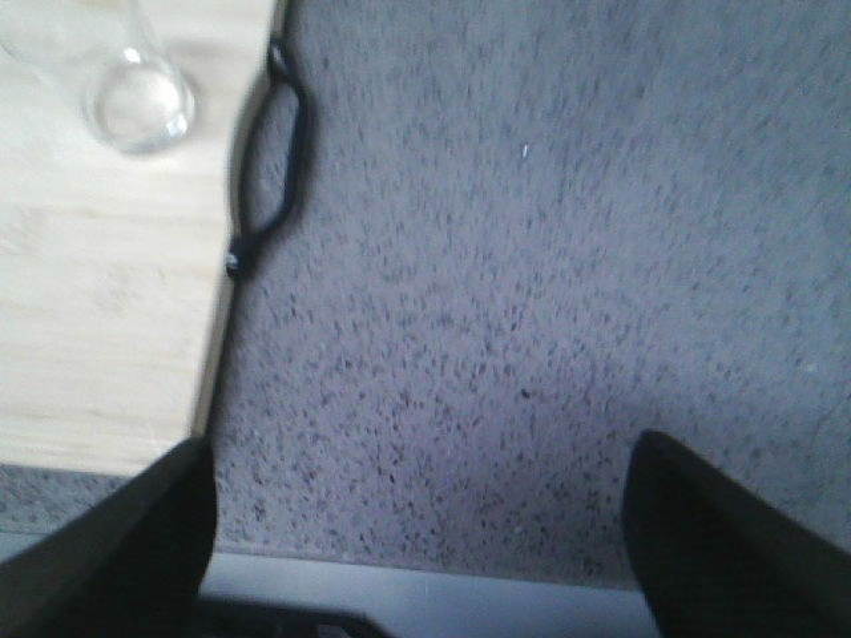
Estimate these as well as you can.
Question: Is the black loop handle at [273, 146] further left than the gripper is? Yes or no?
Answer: Yes

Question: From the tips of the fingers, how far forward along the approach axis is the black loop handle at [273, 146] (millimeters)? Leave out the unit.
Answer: 207

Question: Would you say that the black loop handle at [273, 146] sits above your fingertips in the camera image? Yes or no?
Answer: Yes

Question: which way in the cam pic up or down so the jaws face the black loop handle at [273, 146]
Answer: up

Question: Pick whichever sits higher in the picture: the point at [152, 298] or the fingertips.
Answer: The point at [152, 298]

